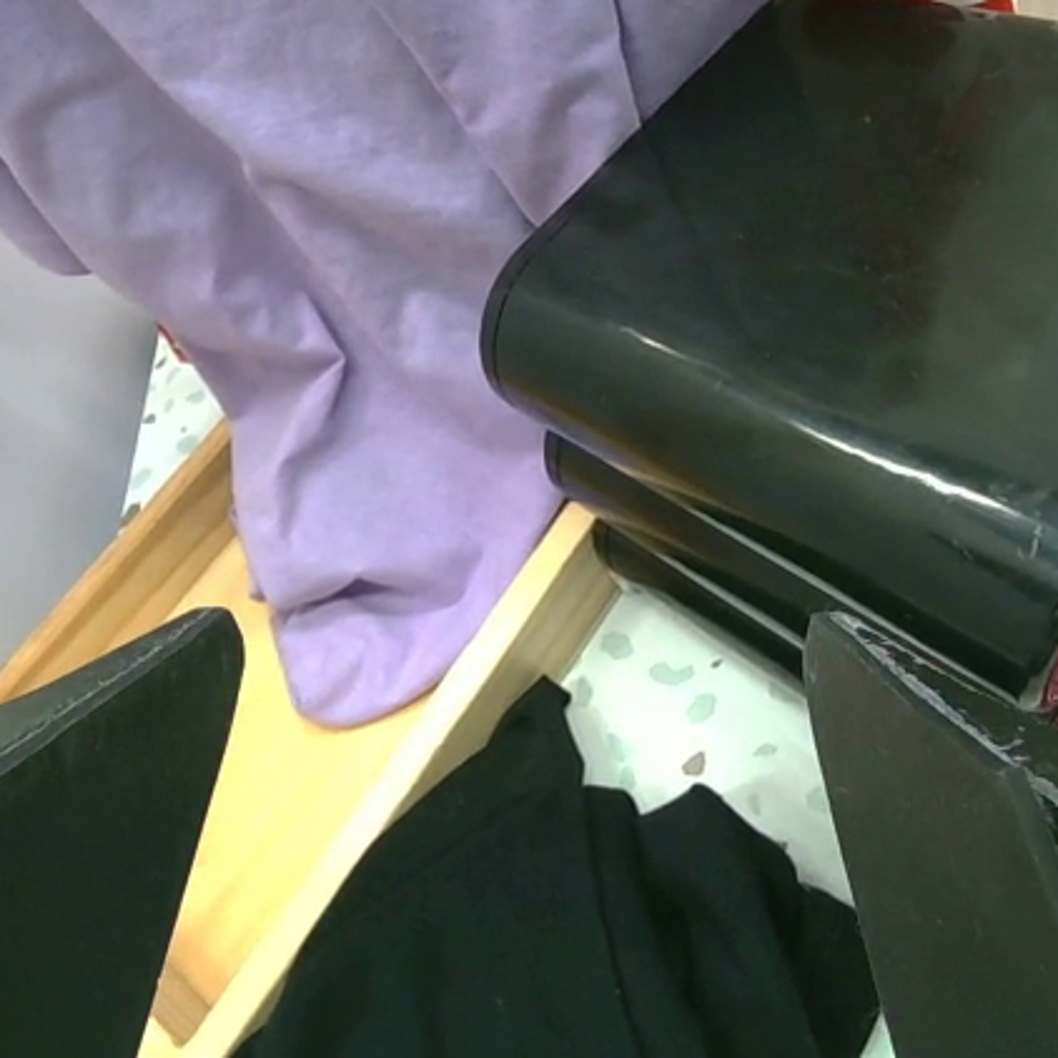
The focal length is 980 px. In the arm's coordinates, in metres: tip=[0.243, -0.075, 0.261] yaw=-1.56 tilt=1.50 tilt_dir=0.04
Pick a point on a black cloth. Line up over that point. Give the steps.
Black cloth: at (585, 916)
Where the gripper would land: (761, 917)
Gap right in the picture ≈ -0.052 m
Gap up in the picture ≈ 0.002 m
Picture right, in the arm's axes = (cos(yaw), sin(yaw)) = (cos(-1.56), sin(-1.56)) = (0.011, -1.000)
Picture up, in the arm's axes = (-sin(yaw), cos(yaw)) = (1.000, 0.011)
Move = gap right × picture right + gap up × picture up = -0.052 × (0.011, -1.000) + 0.002 × (1.000, 0.011) = (0.001, 0.052) m
Goal = tip + move = (0.243, -0.075) + (0.001, 0.052) = (0.244, -0.023) m
Length of the move = √(0.001² + 0.052²) = 0.052 m
Lined up already (within 0.02 m)? 0.052 ≥ 0.02, so no
